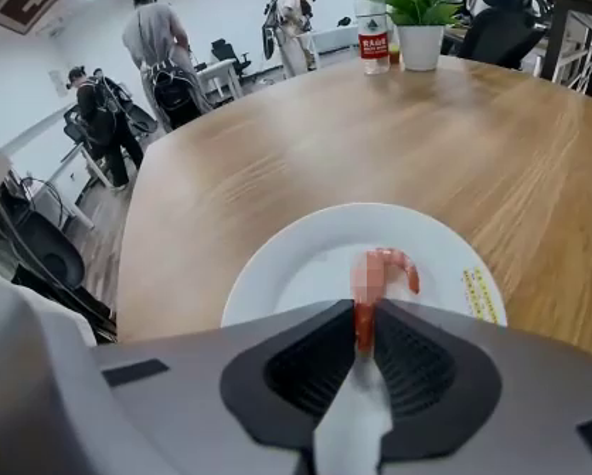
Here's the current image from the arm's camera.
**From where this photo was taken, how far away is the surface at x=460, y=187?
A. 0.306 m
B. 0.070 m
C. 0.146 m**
C. 0.146 m

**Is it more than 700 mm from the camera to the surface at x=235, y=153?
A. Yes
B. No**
B. No

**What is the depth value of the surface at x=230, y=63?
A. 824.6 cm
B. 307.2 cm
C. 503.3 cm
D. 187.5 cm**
D. 187.5 cm

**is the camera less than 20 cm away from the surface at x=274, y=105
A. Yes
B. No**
B. No

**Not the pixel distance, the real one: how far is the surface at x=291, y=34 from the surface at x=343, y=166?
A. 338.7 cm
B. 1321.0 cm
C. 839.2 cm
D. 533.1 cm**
A. 338.7 cm

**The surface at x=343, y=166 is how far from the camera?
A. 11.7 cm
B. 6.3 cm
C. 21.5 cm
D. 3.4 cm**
C. 21.5 cm

